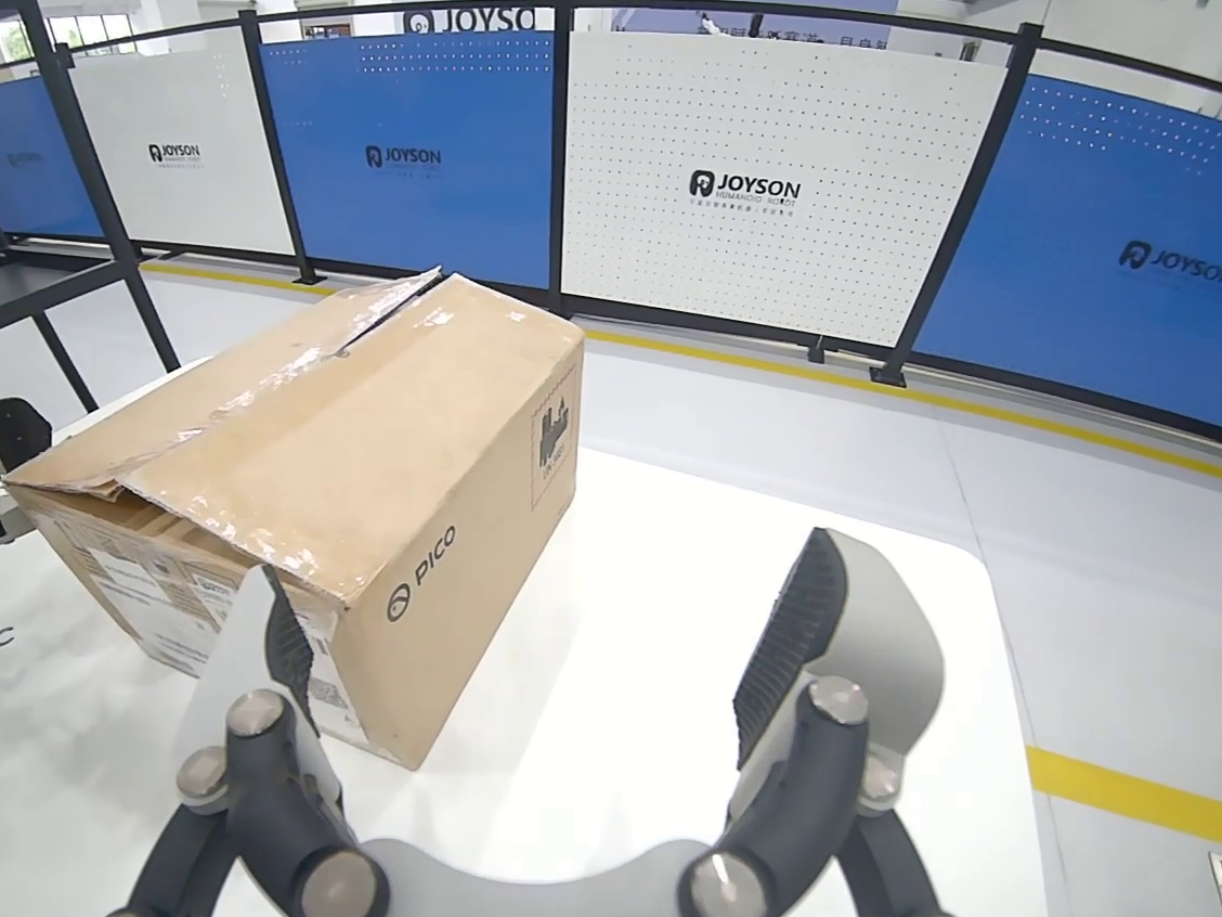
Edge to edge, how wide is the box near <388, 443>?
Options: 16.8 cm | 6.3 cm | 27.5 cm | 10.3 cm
27.5 cm
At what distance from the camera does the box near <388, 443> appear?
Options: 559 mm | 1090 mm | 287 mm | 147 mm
287 mm
